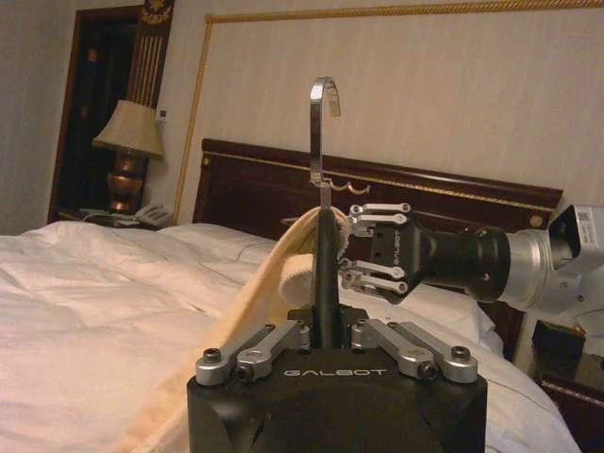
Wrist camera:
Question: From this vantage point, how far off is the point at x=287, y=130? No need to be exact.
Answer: ~2.2 meters

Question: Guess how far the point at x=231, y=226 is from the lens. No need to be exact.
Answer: ~2.3 meters

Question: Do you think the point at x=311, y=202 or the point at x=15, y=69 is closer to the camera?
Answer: the point at x=311, y=202

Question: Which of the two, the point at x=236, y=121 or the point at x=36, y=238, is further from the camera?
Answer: the point at x=236, y=121

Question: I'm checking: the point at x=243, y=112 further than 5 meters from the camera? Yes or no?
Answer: no

